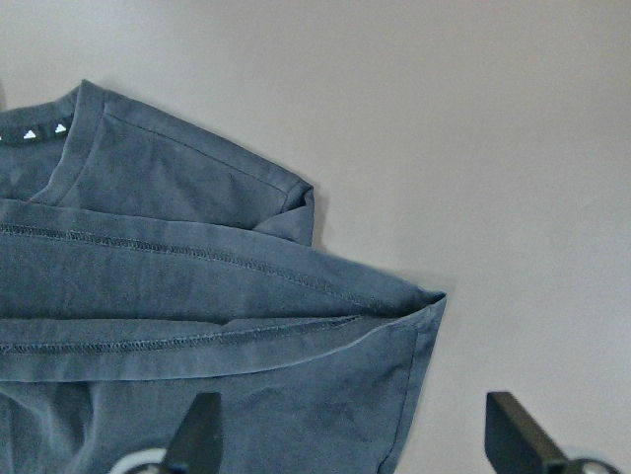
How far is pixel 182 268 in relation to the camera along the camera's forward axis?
0.272 metres

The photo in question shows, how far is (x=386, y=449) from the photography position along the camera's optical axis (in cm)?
24.8

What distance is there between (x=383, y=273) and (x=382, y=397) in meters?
0.069

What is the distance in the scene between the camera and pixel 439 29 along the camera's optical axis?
0.958 feet

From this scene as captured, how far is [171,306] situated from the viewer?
27.3 cm

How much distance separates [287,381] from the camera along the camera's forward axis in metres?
0.254

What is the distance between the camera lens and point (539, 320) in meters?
0.251

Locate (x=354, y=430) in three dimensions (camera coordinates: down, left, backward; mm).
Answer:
(108, -21, -253)

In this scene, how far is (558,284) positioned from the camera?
0.254m

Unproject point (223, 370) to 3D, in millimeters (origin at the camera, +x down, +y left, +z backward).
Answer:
(76, 52, -255)

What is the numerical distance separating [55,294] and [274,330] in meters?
0.137

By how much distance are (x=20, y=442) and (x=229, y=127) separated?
0.727ft

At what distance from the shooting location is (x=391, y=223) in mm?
275

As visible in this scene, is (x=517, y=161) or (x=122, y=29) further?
(x=122, y=29)

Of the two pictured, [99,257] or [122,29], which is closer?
[99,257]

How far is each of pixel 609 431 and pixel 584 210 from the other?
118 mm

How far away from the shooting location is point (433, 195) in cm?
27.5

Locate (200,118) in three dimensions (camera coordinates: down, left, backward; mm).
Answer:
(-76, 75, -295)

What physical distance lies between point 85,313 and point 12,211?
0.080 meters

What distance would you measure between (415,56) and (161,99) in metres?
0.167
